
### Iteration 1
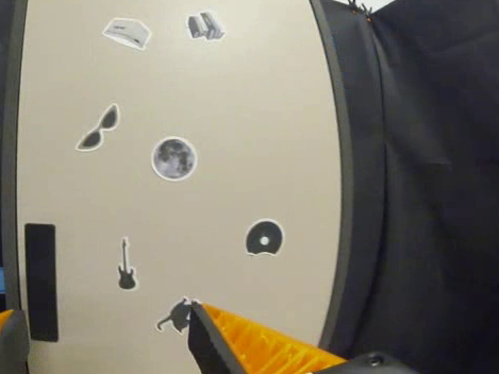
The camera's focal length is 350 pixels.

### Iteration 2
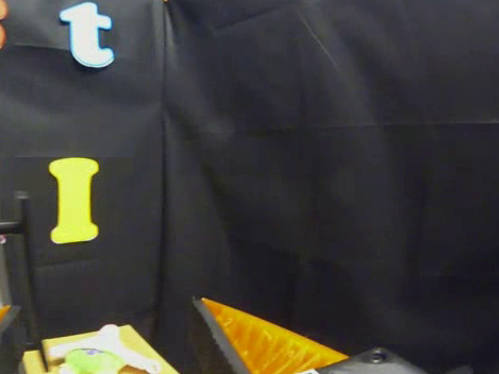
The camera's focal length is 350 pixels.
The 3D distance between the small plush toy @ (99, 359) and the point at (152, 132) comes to 31.3 inches.
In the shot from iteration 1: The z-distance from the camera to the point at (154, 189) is 12.3 inches.
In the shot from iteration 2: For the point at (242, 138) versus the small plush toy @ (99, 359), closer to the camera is the small plush toy @ (99, 359).
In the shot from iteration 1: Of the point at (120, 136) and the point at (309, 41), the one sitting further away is the point at (309, 41).
